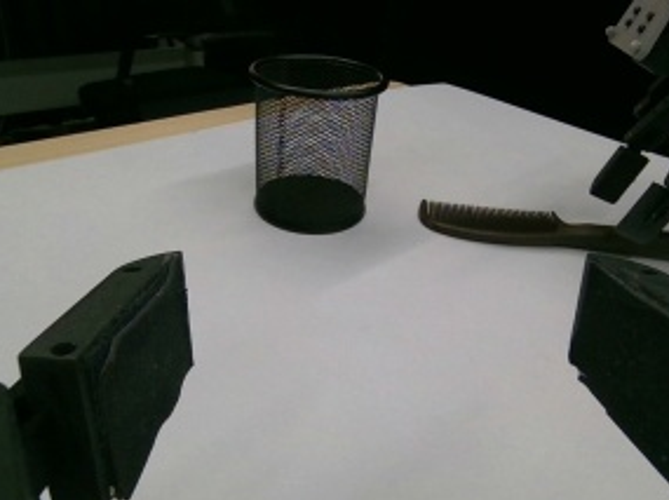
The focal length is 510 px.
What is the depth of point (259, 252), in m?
0.332
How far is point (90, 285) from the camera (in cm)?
28.7
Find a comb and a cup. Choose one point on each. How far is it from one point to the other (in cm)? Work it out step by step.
Comb: at (517, 228), depth ≈ 36.8 cm
Cup: at (327, 165), depth ≈ 32.7 cm
Difference across the image ≈ 14.1 cm
Depth difference = 36.8 - 32.7 = 4.1 cm
Straight-line distance = √(difference across the image² + depth difference²) = √(14.1² + 4.1²) = 14.7 cm
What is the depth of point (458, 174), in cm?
46.4
